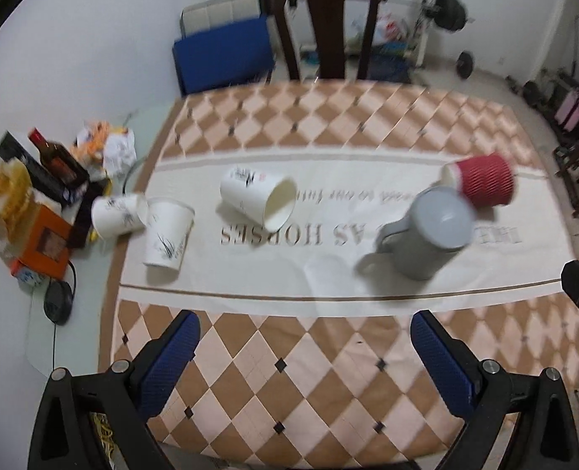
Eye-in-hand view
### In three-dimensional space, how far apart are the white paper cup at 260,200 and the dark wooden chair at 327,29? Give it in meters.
The 3D distance between the white paper cup at 260,200 and the dark wooden chair at 327,29 comes to 0.873m.

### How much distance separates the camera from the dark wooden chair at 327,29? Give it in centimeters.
In camera coordinates, the dark wooden chair at 327,29 has a depth of 73.4cm.

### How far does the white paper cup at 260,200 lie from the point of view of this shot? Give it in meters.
Relative to the camera, the white paper cup at 260,200 sits at a depth of 0.300m.

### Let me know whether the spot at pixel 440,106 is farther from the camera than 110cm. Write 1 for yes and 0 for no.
0

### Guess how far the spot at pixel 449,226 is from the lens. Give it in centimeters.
In this image, the depth of the spot at pixel 449,226 is roughly 22.4cm.

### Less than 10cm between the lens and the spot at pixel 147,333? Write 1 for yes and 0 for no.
0

